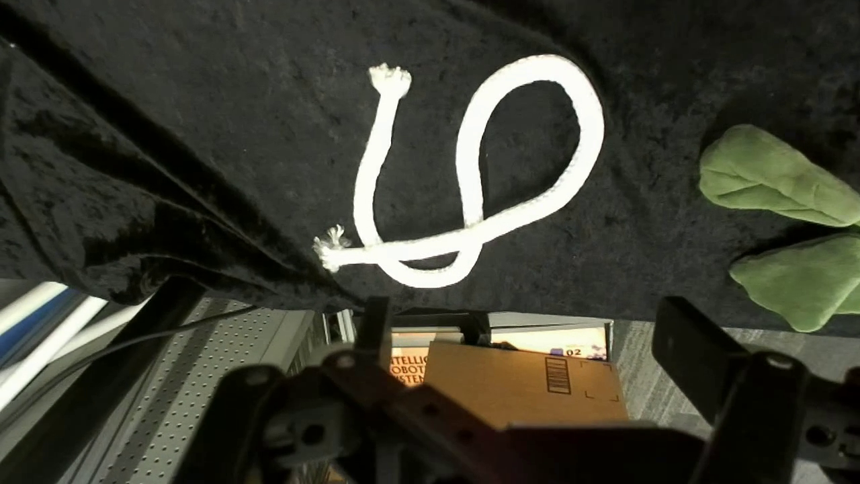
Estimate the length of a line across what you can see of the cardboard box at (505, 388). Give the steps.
True size ≈ 34.1 cm
Endpoints: (424, 380), (623, 401)
Apparent size = √((623 - 424)² + (401 - 380)²) = 200 px
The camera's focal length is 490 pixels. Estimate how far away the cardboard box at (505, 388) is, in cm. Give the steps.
Depth = focal length · true size / apparent size = 490 · 34.1 / 200 = 83.5 cm
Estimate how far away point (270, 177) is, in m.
0.364
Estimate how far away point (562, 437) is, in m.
0.093
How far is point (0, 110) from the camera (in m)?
0.359
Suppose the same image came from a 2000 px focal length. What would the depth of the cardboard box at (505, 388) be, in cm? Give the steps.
Depth = focal length · true size / apparent size = 2000 · 34.1 / 200 = 341.0 cm
